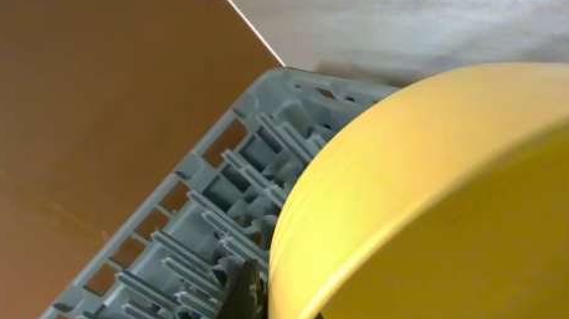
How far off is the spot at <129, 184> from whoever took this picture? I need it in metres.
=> 0.641
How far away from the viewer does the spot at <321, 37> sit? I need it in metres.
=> 0.504
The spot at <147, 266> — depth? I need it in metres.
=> 0.466
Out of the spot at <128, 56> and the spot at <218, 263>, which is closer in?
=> spot at <218, 263>
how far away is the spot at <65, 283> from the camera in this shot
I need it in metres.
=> 0.632
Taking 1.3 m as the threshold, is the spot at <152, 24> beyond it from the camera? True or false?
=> False
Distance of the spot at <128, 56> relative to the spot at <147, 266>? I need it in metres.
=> 0.316
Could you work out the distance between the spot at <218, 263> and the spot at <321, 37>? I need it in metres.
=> 0.300
